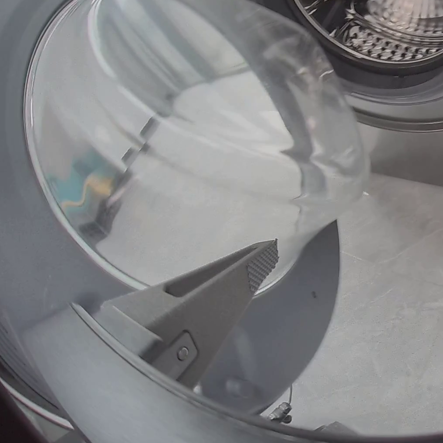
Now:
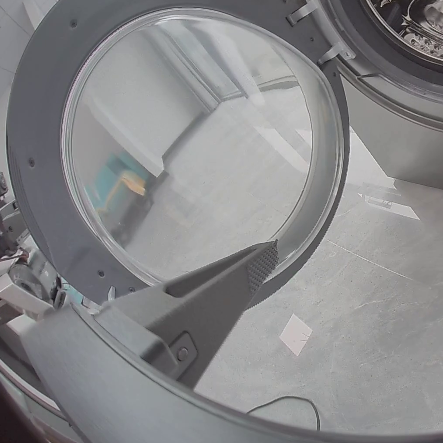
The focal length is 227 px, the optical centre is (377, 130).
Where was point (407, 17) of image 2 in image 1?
[351, 11]
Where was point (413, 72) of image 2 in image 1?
[342, 71]
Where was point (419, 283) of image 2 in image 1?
[365, 262]
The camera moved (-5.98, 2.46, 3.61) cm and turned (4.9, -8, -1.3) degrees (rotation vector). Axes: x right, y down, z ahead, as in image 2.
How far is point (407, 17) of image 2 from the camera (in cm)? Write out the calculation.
In image 1: (351, 11)
Lens distortion: too large to triangulate
Depth ≈ 54.5 cm
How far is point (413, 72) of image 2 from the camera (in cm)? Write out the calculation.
In image 1: (342, 71)
Lens distortion: small
Corrected for the turn = (342, 71) rotated by (-4.9, 8, 1.3) degrees = (375, 91)
Shift in x = 375 - 413 = -38 px
Pixels from centre = 375 - 377 = -2 px
Depth = (focal length × move right - pixels from centre × move ahead) / shift = (227 × (-5.98) - (-2) × 3.61) / (-38) = (-1357.46 - (-7.22)) / (-38) = -1350.24 / (-38) = 35.5 cm
